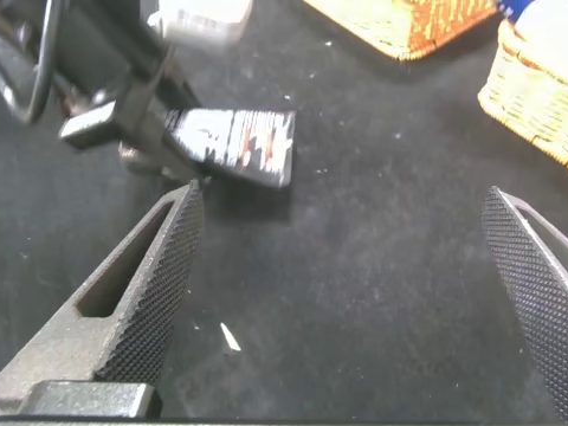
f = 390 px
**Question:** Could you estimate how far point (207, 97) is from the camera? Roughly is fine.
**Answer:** around 39 cm

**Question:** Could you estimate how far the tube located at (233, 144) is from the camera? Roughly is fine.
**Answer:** around 29 cm

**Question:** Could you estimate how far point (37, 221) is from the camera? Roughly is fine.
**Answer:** around 34 cm

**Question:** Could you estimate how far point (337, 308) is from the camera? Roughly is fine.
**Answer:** around 25 cm

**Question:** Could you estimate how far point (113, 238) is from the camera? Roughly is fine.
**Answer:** around 31 cm

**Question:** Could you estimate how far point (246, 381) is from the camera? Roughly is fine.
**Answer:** around 24 cm

